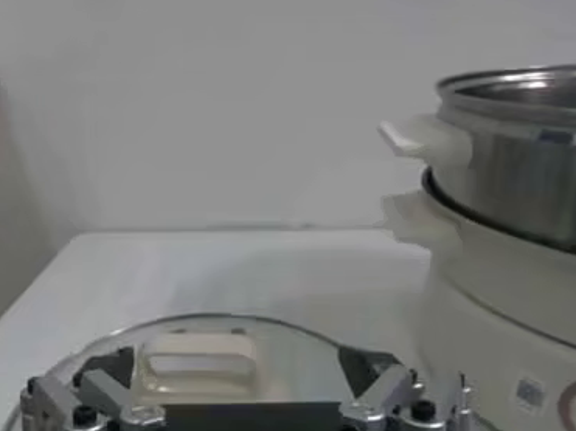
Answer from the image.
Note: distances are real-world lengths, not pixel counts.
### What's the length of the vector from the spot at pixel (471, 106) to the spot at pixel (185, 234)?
About 454 millimeters

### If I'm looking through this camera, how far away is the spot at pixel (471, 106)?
About 325 millimeters

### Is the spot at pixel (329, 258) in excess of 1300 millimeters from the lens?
Nope

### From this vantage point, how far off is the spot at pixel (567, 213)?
About 285 millimeters

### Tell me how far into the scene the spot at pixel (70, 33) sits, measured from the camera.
About 620 millimeters

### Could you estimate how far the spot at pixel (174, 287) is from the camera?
About 554 millimeters

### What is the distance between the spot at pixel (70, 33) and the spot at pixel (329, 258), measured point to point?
About 430 millimeters

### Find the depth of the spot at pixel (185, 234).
About 693 millimeters

